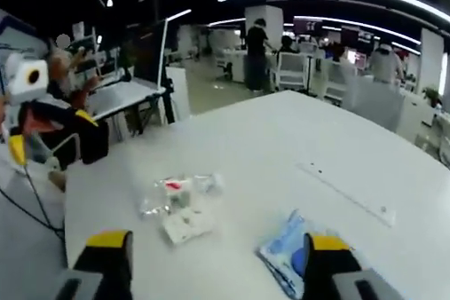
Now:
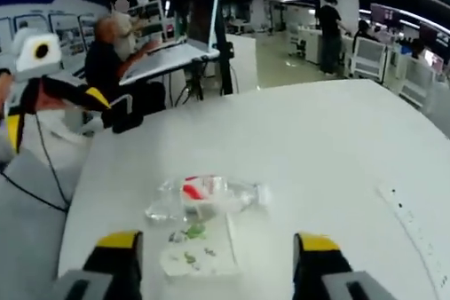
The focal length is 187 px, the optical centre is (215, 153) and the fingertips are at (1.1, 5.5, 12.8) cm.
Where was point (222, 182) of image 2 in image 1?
[191, 177]
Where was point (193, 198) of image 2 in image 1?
[174, 189]
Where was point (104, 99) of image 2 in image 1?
[92, 121]
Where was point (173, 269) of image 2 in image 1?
[173, 230]
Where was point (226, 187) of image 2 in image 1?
[195, 179]
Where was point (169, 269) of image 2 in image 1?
[171, 230]
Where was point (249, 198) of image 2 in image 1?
[209, 183]
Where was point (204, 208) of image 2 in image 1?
[184, 194]
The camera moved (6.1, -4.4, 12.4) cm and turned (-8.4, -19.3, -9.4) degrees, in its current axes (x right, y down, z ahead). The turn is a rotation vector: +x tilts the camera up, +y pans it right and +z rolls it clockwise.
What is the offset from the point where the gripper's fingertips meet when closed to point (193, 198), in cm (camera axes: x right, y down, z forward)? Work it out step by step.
In image 1: (174, 189)
Lens distortion: small
With the camera's turn undone = (174, 189) rotated by (8.4, 19.3, 9.4) degrees = (235, 159)
Parallax in x = 235 - 193 = 42 px
Pixels from centre = 235 - 215 = 20 px
Depth = (focal length * move right - pixels from centre * move ahead) / parallax = (187 * 6.1 - 20 * 12.4) / 42 = (1140.7 - 248) / 42 = 892.7 / 42 = 21.3 cm
Right of the camera: about -2.6 cm
Down from the camera: about 5.3 cm
Offset = (right, down, depth) - fingertips = (-2.6, 5.3, 21.3) - (1.1, 5.5, 12.8) = (-3.7, -0.2, 8.5) cm
If I closed now, would that point be between the fingertips? no
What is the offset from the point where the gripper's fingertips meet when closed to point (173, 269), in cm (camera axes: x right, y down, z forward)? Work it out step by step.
In image 1: (173, 230)
Lens distortion: too large to triangulate
Estimated depth: about 16.2 cm
Right of the camera: about -4.3 cm
Down from the camera: about 12.0 cm
Offset = (right, down, depth) - fingertips = (-4.3, 12.0, 16.2) - (1.1, 5.5, 12.8) = (-5.4, 6.5, 3.4) cm
If I closed now, would that point be between the fingertips? no
